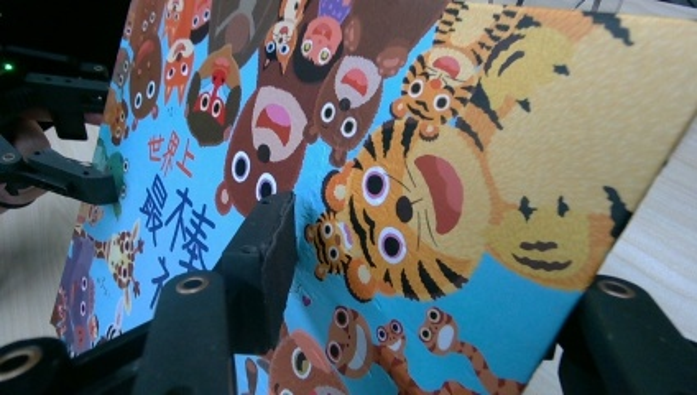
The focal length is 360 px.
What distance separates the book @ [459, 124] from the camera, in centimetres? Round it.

That's 7 cm.

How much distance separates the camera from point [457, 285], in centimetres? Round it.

The depth is 7 cm.

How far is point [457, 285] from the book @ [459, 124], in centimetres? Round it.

About 3 cm, straight-line.

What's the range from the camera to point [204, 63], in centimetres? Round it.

Roughly 15 cm from the viewpoint.

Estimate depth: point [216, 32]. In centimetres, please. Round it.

Close to 14 cm.

